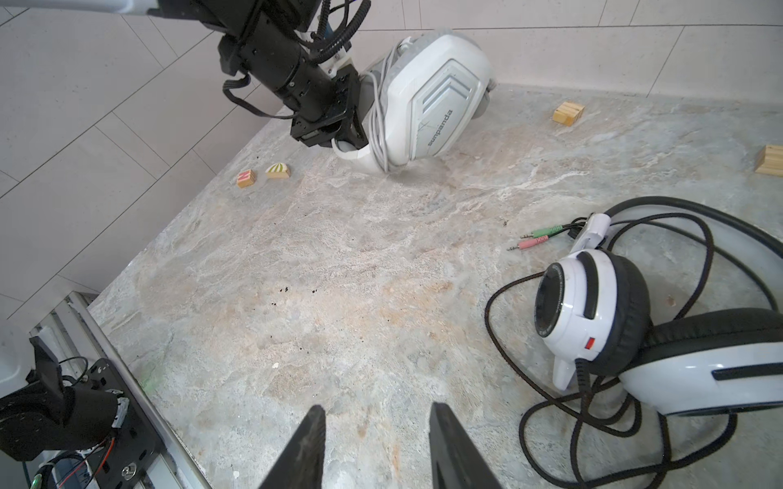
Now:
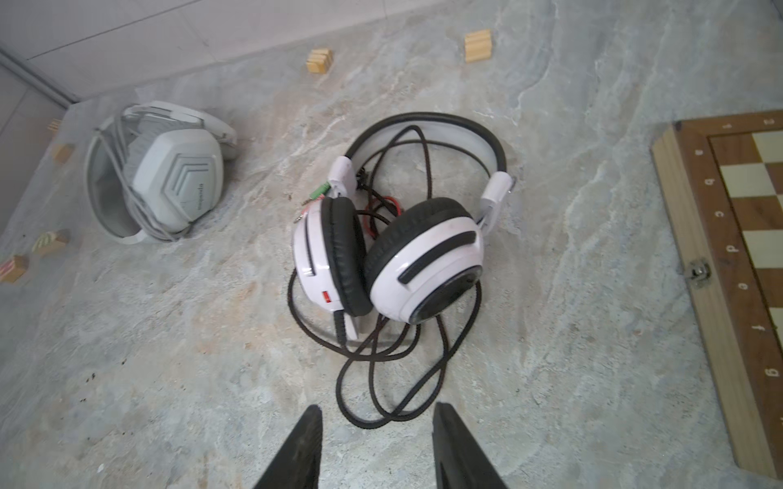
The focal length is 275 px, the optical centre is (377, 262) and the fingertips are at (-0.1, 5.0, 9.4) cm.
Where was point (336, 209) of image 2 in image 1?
[632, 270]
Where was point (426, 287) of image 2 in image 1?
[738, 397]
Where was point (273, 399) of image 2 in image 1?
[447, 396]
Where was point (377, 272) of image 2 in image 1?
[677, 351]
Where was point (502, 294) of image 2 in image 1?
[759, 435]
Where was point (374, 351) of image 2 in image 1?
[584, 412]
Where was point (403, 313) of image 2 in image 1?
[676, 404]
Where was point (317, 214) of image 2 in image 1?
[610, 265]
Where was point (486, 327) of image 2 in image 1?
[728, 460]
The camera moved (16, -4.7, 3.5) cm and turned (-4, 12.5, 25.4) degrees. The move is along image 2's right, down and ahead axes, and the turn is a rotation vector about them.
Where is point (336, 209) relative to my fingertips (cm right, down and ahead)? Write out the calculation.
Match in image 1: (632, 270)
Lens distortion: small
Corrected for the turn = (632, 270) rotated by (4, -12.5, -25.4) degrees = (521, 168)
Disparity in x = 521 - 336 = 185 px
Pixels from centre = 521 - 377 = 144 px
Depth = (focal length * move right - pixels from centre * move ahead) / disparity = (275 * 16 - 144 * 3.5) / 185 = (4400 - 504) / 185 = 3896 / 185 = 21.1 cm
Right of the camera: about -3.2 cm
Down from the camera: about -3.8 cm
Offset = (right, down, depth) - fingertips = (-3.2, -3.8, 21.1) - (-0.1, 5.0, 9.4) = (-3.1, -8.8, 11.7) cm
Between the fingers? no
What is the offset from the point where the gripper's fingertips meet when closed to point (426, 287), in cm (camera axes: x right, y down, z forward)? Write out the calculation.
Match in image 1: (738, 397)
Lens distortion: small
Corrected for the turn = (738, 397) rotated by (4, -12.5, -25.4) degrees = (620, 231)
Disparity in x = 620 - 426 = 194 px
Pixels from centre = 620 - 377 = 243 px
Depth = (focal length * move right - pixels from centre * move ahead) / disparity = (275 * 16 - 243 * 3.5) / 194 = (4400 - 850.5) / 194 = 3549.5 / 194 = 18.3 cm
Right of the camera = (x - centre x) * depth / focal length = (426 - 377) * 18.3 / 275 = 3.3 cm
Down from the camera = (y - centre y) * depth / focal length = (287 - 262) * 18.3 / 275 = 1.7 cm
Offset = (right, down, depth) - fingertips = (3.3, 1.7, 18.3) - (-0.1, 5.0, 9.4) = (3.4, -3.3, 8.9) cm
Between the fingers? no
